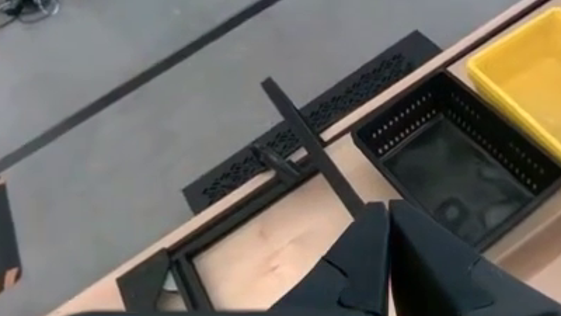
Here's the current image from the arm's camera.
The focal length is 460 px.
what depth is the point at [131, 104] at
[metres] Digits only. 1.98
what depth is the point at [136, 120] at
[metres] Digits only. 1.93
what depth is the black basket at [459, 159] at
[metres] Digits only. 0.43
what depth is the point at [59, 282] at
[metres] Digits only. 1.66
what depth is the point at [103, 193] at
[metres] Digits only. 1.79
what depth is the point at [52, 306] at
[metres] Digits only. 1.62
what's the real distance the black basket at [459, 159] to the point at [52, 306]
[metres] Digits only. 1.58
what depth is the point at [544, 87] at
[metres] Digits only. 0.43
